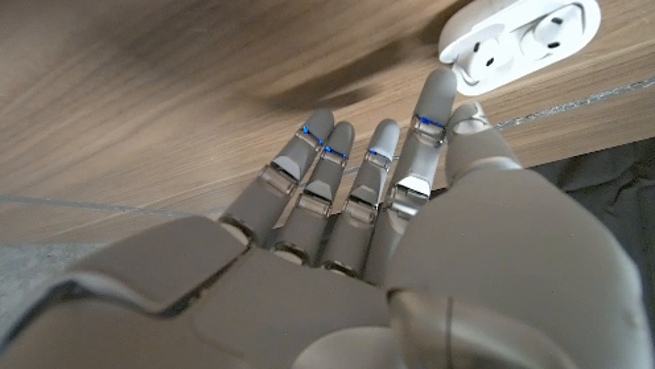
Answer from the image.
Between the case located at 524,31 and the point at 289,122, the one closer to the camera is the case located at 524,31.
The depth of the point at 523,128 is 292 mm.
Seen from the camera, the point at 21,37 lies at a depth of 126 mm.
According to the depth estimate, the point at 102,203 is 330 mm from the camera.
